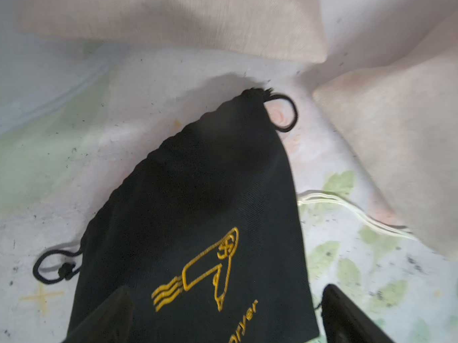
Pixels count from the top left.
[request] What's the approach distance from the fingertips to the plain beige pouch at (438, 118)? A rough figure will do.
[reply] 10 cm.
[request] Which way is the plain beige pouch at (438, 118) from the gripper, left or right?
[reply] Right.
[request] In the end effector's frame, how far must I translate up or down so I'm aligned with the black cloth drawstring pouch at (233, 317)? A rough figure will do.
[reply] 8 cm down.
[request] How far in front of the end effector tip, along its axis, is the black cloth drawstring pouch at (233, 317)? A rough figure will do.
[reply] 4 cm.
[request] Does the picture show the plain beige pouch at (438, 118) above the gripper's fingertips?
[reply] Yes.
